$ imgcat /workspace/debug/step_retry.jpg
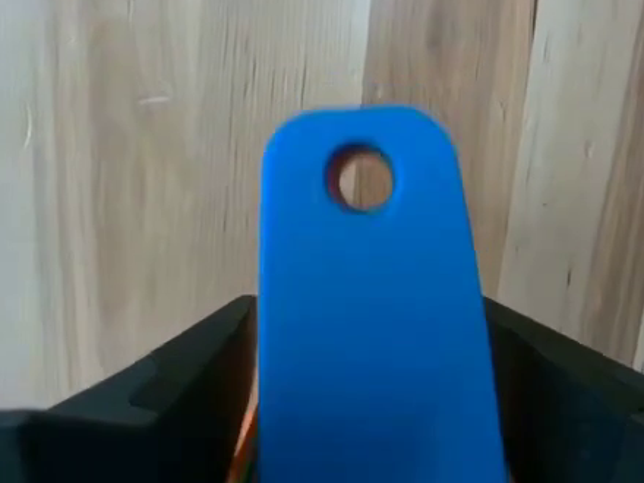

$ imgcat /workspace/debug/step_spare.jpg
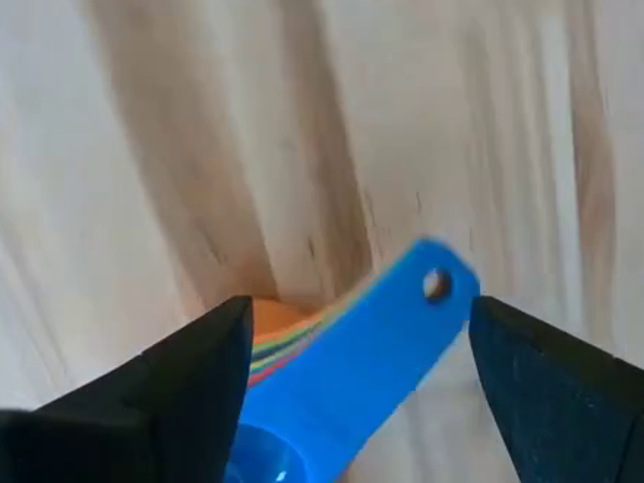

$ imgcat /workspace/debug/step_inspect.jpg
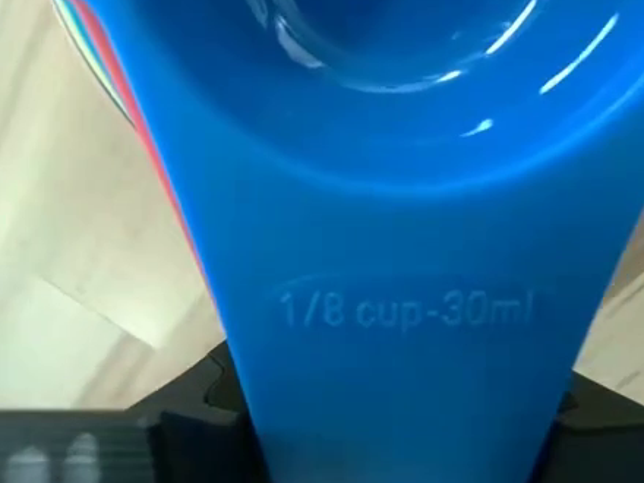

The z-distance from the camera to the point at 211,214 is 5.2 cm.
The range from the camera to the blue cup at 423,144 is 5.4 cm.
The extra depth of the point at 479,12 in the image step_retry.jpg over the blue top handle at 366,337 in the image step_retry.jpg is 5.2 cm.
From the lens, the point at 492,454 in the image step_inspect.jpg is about 6.3 cm away.
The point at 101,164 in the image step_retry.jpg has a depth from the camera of 12.9 cm.
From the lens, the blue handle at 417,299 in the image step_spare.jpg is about 14.2 cm away.
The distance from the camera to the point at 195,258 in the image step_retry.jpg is 13.4 cm.
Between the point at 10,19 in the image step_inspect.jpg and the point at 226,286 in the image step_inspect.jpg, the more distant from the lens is the point at 10,19 in the image step_inspect.jpg.
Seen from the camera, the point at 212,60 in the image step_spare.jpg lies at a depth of 18.2 cm.
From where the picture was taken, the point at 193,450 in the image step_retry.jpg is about 6.9 cm away.
